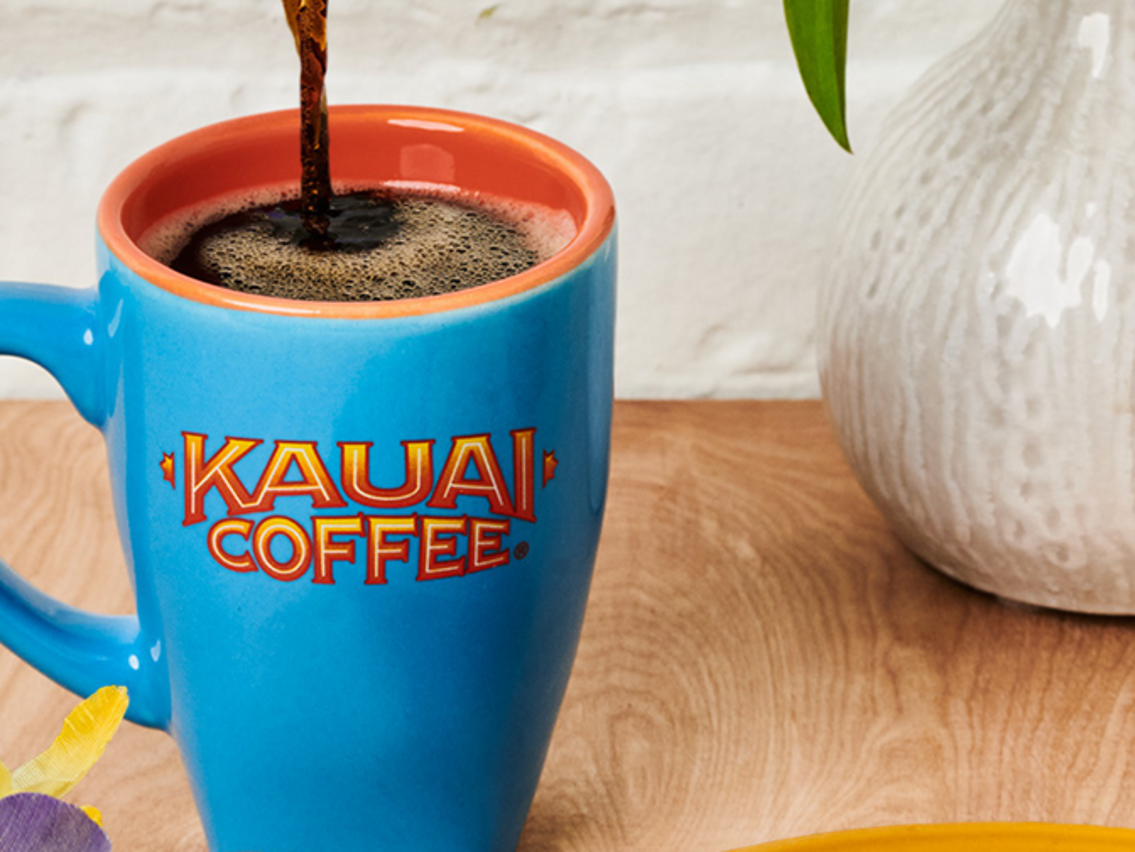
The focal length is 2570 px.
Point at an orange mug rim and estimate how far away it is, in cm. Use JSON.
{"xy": [363, 308], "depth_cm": 40.7}
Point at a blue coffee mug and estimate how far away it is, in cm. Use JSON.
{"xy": [313, 502], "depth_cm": 41.6}
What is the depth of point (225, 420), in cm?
41.5
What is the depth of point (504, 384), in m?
0.418
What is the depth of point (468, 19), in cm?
62.2
